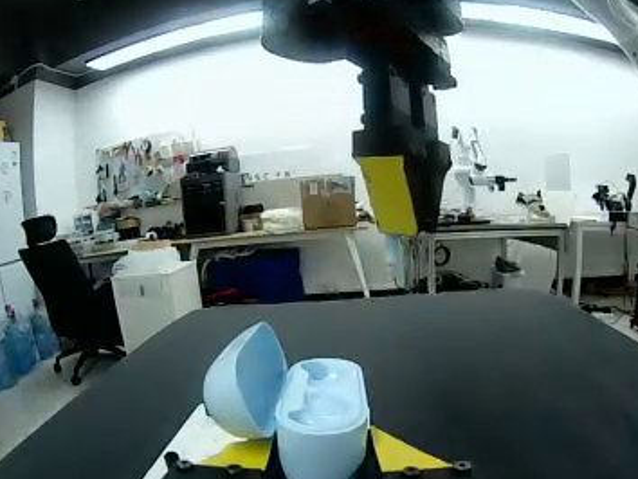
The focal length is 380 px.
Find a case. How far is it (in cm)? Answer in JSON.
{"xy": [318, 425], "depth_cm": 9.8}
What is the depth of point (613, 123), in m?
2.57
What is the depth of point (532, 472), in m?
0.22
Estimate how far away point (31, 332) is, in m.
2.25
